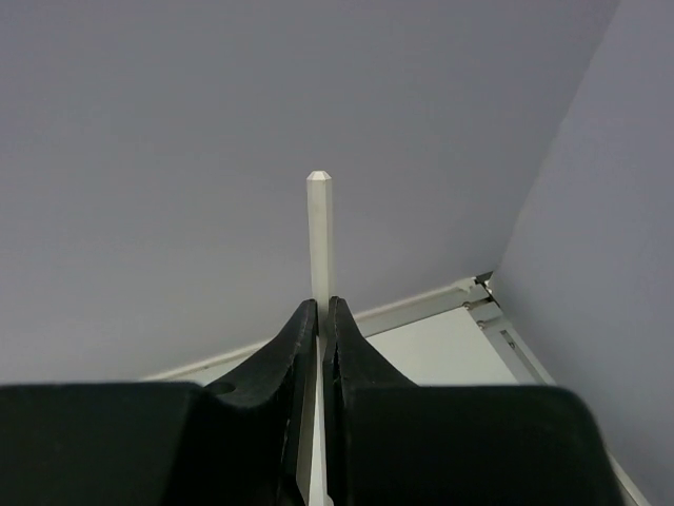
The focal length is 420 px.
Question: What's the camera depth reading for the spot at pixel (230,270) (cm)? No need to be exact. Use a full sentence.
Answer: The distance from the camera to the spot at pixel (230,270) is 37 centimetres.

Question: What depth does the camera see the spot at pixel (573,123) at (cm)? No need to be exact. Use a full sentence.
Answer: The range from the camera to the spot at pixel (573,123) is 36 centimetres.

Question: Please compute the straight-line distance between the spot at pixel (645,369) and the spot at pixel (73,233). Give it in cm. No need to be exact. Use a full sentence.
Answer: The distance of the spot at pixel (645,369) from the spot at pixel (73,233) is about 47 centimetres.

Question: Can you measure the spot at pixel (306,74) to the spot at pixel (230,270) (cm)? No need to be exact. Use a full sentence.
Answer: The spot at pixel (306,74) and the spot at pixel (230,270) are 18 centimetres apart.

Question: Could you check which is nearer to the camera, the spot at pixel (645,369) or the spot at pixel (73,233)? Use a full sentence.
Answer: The spot at pixel (645,369) and the spot at pixel (73,233) differ in depth, and the closer of them is the spot at pixel (73,233).

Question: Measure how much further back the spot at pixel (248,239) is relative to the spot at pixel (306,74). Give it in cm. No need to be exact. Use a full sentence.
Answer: The distance from the camera to the spot at pixel (248,239) exceeds that to the spot at pixel (306,74) by 9 centimetres.

